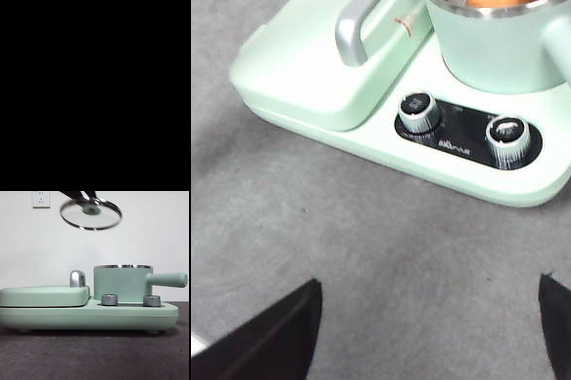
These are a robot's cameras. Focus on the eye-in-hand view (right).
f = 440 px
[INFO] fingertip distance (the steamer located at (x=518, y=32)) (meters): 0.249
